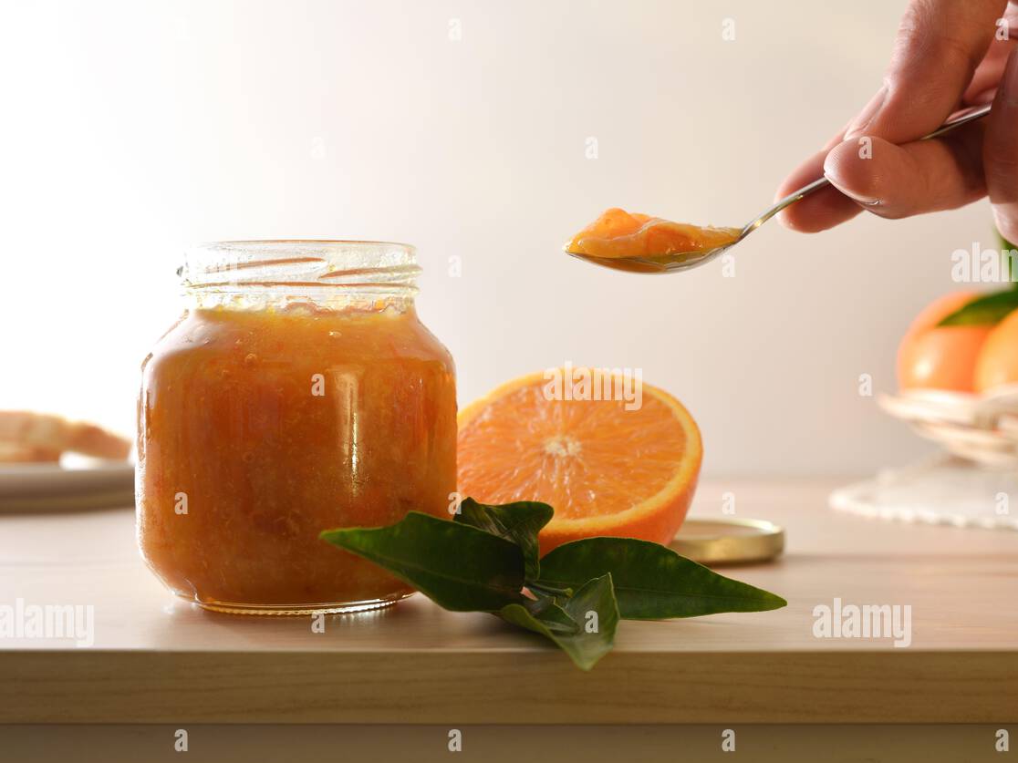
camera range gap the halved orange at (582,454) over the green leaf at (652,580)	0.082 metres.
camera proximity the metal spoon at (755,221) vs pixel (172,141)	The metal spoon at (755,221).
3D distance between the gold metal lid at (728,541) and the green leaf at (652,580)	0.121 metres.
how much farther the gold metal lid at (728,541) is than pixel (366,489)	0.112 metres.
